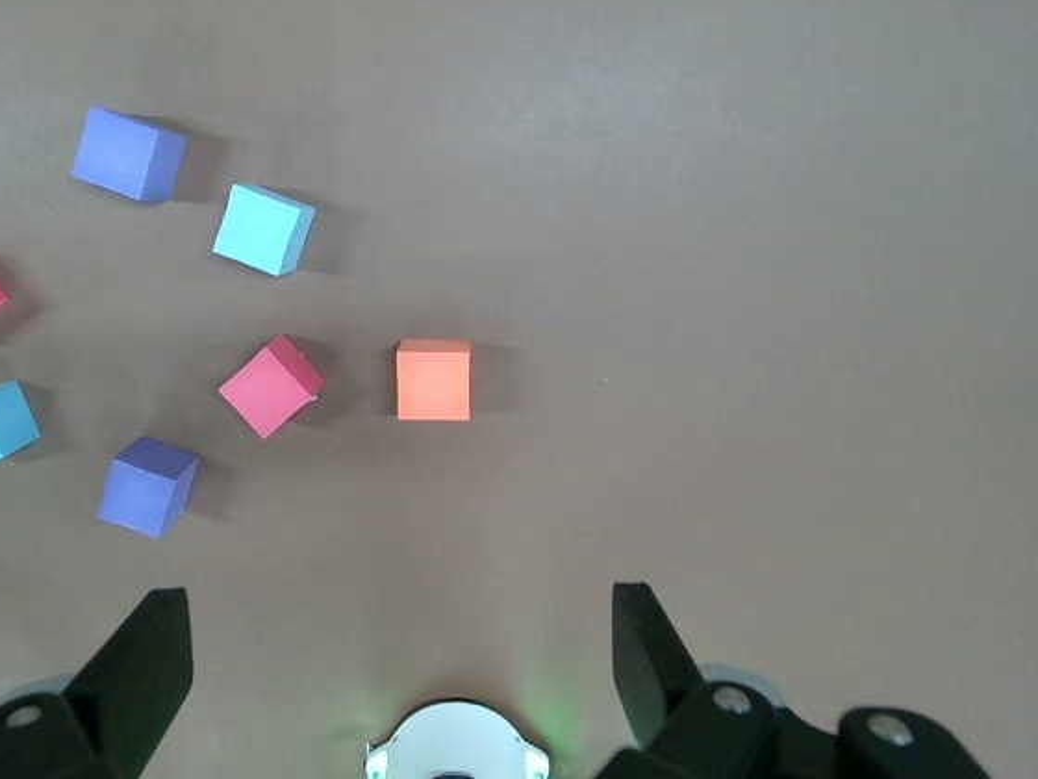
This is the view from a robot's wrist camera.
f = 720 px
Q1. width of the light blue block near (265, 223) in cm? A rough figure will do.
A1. Approximately 7 cm.

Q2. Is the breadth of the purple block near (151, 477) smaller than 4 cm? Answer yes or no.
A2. No.

